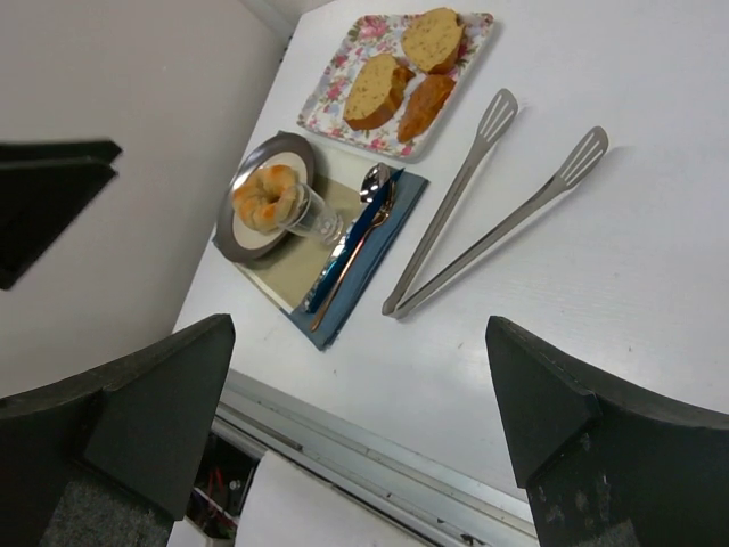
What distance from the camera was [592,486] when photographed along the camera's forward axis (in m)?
0.07

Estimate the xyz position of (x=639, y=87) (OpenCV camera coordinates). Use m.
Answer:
(0.247, -0.171, 0.413)

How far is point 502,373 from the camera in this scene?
0.13 m

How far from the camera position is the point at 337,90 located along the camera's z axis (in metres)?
0.72

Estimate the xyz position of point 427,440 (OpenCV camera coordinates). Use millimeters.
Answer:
(50, 159, 418)

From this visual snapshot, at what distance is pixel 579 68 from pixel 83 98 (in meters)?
0.71

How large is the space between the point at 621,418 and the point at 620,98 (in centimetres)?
44.5

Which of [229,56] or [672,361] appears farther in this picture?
[229,56]

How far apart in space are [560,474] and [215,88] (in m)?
0.93

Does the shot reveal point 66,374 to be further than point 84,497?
Yes

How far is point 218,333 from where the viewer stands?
0.459 feet

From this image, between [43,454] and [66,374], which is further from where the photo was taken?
[66,374]

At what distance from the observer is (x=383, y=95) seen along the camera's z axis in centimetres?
60.1

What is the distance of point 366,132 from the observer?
63.5 cm

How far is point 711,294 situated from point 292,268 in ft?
1.54

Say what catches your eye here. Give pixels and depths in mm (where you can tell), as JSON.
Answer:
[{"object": "clear glass", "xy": [314, 217]}, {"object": "spoon", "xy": [370, 194], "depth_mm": 552}, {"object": "round silver plate", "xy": [234, 245], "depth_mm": 706}, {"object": "bread", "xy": [265, 196], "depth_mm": 669}, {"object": "blue napkin", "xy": [367, 271], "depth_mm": 532}]

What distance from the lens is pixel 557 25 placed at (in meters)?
0.50

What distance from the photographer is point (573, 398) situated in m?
0.08
